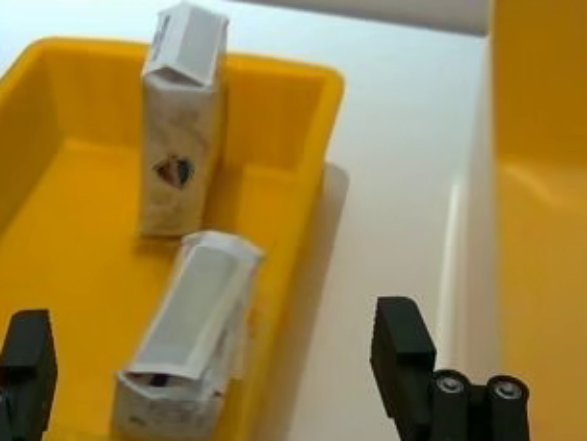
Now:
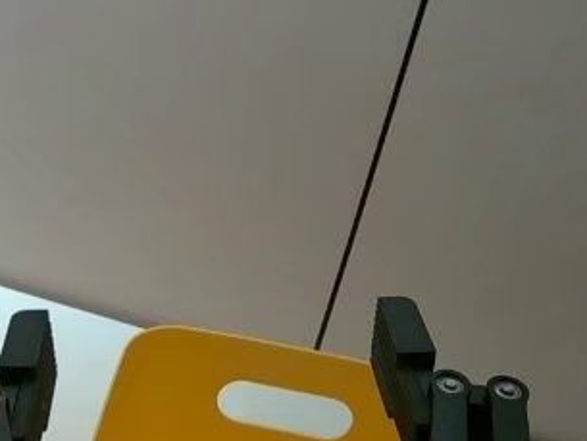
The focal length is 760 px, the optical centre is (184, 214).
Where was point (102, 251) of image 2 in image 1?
out of view
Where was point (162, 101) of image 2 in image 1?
out of view
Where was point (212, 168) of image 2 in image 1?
out of view
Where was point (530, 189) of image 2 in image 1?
out of view
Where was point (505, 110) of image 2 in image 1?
out of view
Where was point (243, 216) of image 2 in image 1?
out of view
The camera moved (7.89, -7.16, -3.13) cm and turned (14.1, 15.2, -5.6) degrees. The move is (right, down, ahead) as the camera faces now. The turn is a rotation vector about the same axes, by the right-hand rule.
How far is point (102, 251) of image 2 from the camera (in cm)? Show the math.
In image 1: out of view, so can't triangulate
Depth ≈ 60.0 cm
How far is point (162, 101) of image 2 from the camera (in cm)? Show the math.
In image 1: out of view, so can't triangulate
Depth ≈ 52.6 cm
